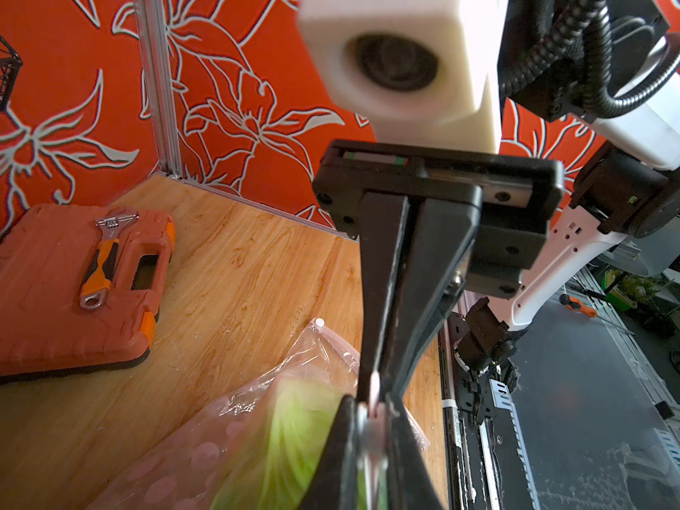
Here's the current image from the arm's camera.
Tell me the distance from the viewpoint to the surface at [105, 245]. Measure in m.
Roughly 0.467 m
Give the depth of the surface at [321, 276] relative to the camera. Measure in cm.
Roughly 61.8 cm
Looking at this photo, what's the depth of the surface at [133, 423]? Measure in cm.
Roughly 38.3 cm
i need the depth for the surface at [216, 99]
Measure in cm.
Roughly 66.3 cm
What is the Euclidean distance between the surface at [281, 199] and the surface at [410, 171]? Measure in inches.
Roughly 27.8 in
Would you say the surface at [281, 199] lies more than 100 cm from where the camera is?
No
